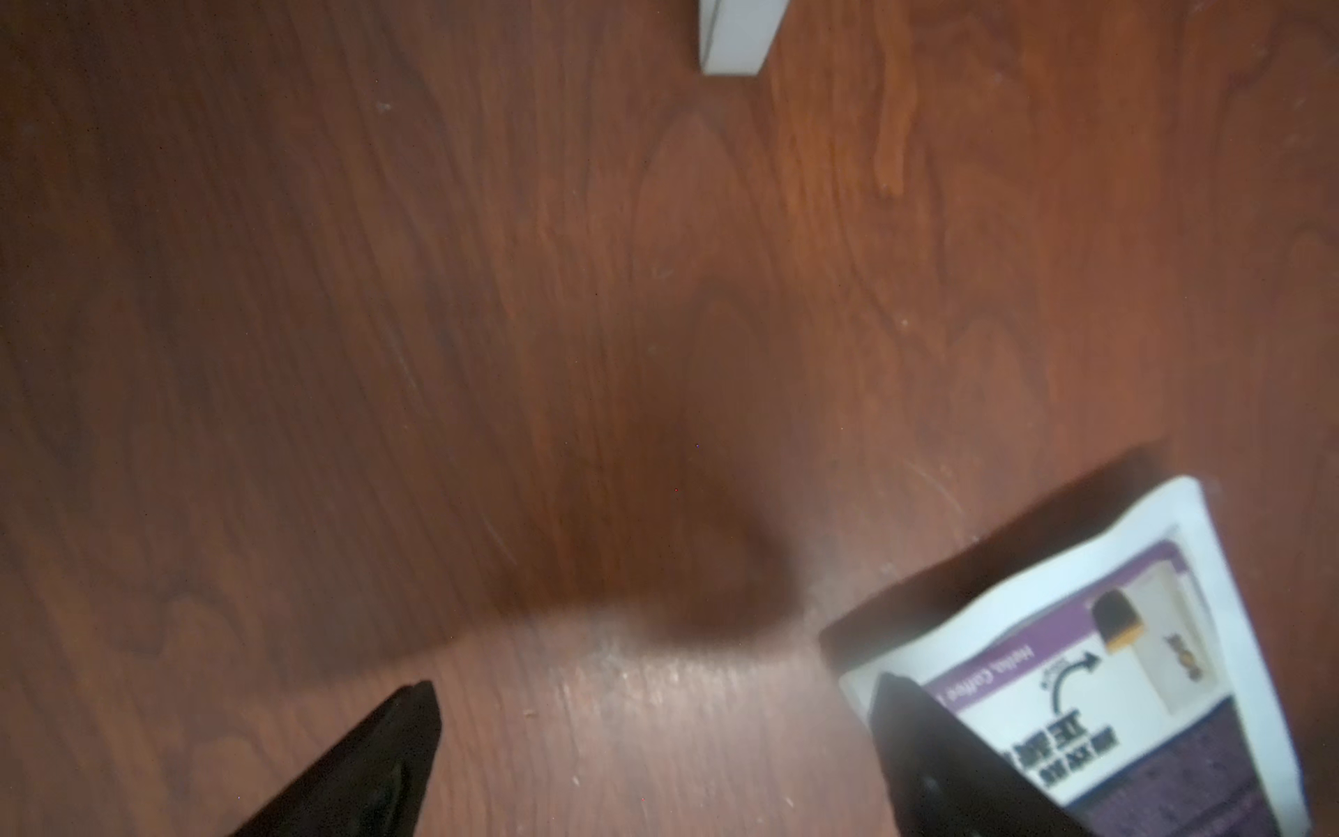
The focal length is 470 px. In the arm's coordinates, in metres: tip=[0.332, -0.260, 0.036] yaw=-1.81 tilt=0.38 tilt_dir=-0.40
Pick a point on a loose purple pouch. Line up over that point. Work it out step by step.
Loose purple pouch: at (1130, 688)
Spot straight below the gripper: (654, 638)
Error right in the image ≈ 0.124 m
Error up in the image ≈ -0.015 m
Image right, in the arm's axes = (cos(yaw), sin(yaw)) = (cos(-1.81), sin(-1.81)) = (-0.237, -0.972)
Image up, in the arm's axes = (-sin(yaw), cos(yaw)) = (0.972, -0.237)
Move = error right × image right + error up × image up = 0.124 × (-0.237, -0.972) + (-0.015) × (0.972, -0.237) = (-0.044, -0.117) m
New position = tip + move = (0.332, -0.260) + (-0.044, -0.117) = (0.288, -0.377) m
Distance to move = √((-0.044)² + (-0.117)²) = 0.125 m
Lined up to begin with (within 0.02 m)? 0.125 ≥ 0.02, so no
